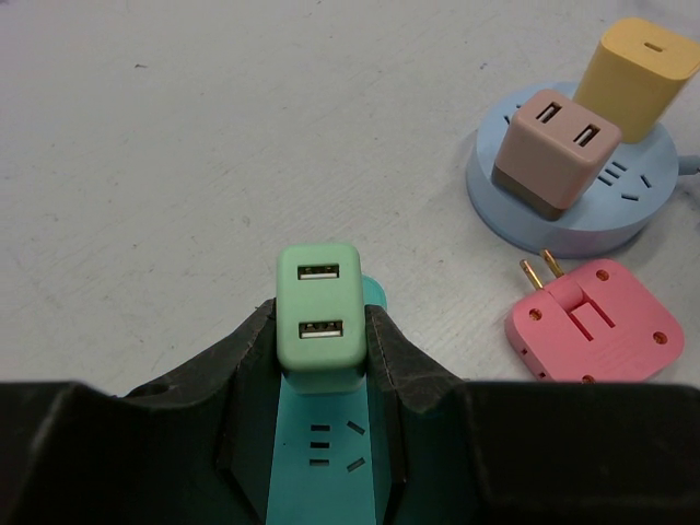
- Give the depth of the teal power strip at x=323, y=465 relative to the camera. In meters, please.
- 0.164 meters.
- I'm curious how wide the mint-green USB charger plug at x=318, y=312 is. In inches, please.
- 1.0 inches.
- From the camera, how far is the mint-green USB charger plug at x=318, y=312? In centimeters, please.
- 12.2 centimeters.
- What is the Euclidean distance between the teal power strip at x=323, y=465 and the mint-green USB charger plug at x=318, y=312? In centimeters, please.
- 7.6 centimeters.
